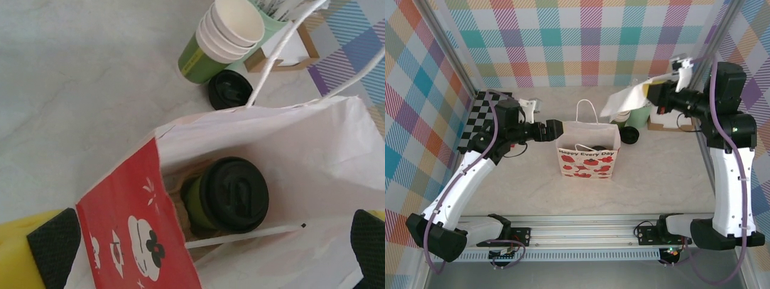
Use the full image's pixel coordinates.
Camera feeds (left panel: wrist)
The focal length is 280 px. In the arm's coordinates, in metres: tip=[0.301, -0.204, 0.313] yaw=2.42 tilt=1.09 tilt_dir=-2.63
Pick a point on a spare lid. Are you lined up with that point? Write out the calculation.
Spare lid: pixel (229, 89)
Spot straight below the gripper: (72, 265)
Error right in the picture ≈ 0.201 m
Error up in the picture ≈ 0.300 m
Picture right, in the arm's axes = (cos(yaw), sin(yaw)) = (cos(2.42), sin(2.42)) = (-0.751, 0.661)
Picture up, in the arm's axes = (-sin(yaw), cos(yaw)) = (-0.661, -0.751)
Move = error right × picture right + error up × picture up = 0.201 × (-0.751, 0.661) + 0.300 × (-0.661, -0.751) = (-0.349, -0.092) m
Goal = tip + move = (0.301, -0.204) + (-0.349, -0.092) = (-0.048, -0.296) m
Length of the move = √((-0.349)² + (-0.092)²) = 0.361 m
Lined up (within 0.02 m)? 0.361 ≥ 0.02, so no
